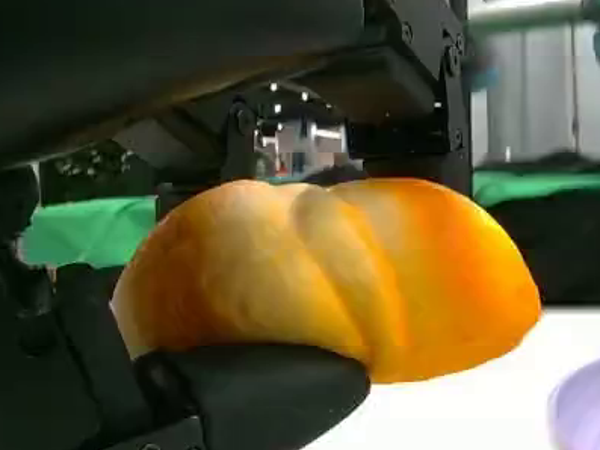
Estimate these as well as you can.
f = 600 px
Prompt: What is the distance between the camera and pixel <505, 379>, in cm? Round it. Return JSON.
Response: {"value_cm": 31}

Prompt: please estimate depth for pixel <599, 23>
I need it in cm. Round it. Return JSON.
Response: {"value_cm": 106}

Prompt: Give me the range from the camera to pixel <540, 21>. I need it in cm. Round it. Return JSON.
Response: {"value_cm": 114}

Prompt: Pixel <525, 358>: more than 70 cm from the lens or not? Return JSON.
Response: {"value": false}

